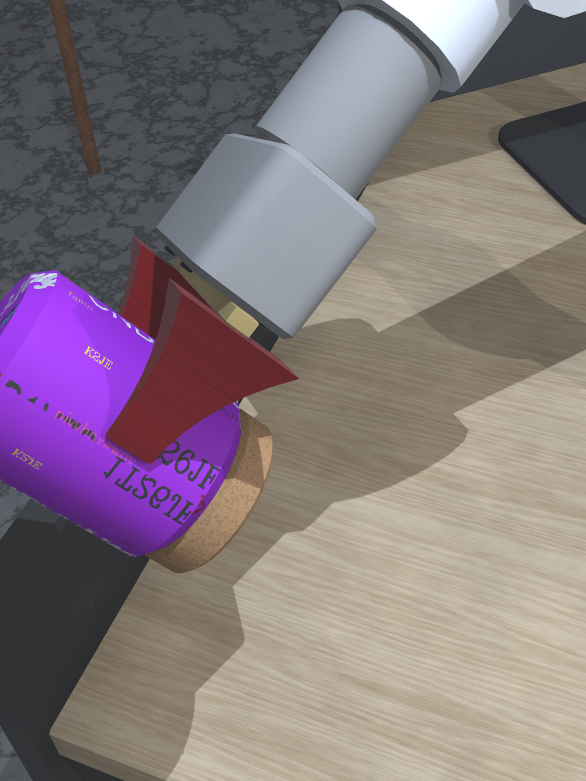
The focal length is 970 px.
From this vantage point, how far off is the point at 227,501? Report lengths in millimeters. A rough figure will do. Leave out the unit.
330
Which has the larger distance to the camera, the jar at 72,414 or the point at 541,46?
point at 541,46
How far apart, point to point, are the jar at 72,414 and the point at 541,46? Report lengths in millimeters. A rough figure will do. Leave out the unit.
590
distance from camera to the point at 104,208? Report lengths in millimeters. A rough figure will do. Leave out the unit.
1903
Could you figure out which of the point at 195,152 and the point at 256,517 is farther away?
point at 195,152
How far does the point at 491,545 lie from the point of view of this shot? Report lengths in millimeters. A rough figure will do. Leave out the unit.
596
